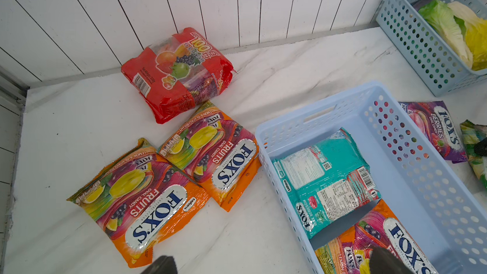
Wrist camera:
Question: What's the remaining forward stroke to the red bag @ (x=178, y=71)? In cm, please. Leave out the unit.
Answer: 30.9

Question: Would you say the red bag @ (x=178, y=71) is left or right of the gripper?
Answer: left

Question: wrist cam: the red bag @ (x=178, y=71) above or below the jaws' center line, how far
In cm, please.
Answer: up: 4.7

